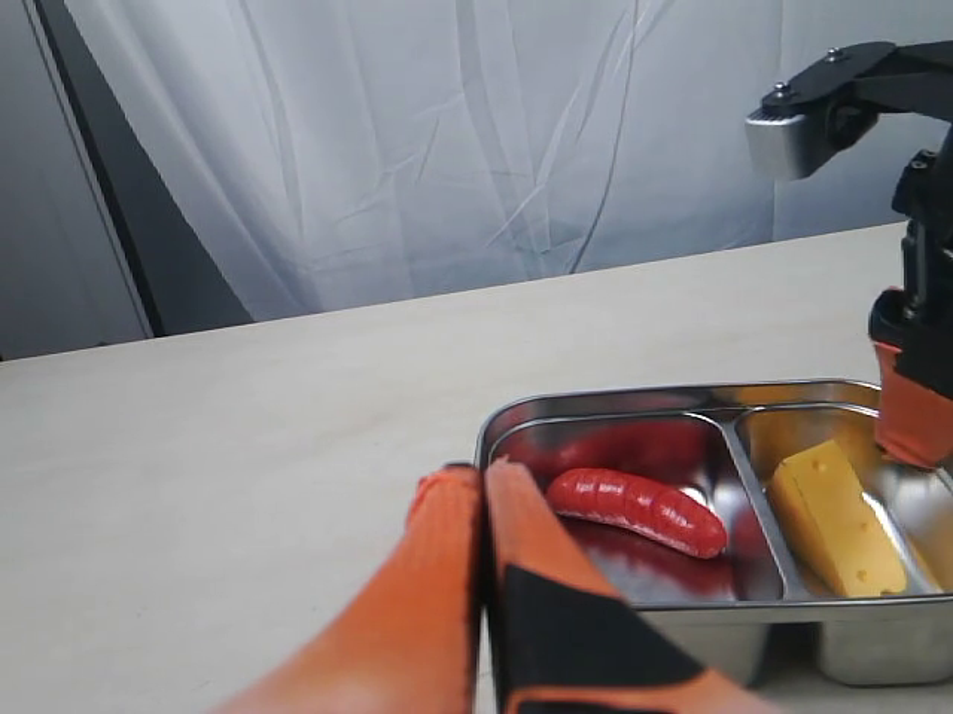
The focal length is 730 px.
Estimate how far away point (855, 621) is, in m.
0.27
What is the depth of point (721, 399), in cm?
40.2
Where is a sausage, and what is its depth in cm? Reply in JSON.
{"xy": [639, 510], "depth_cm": 38.3}
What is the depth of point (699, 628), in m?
0.28
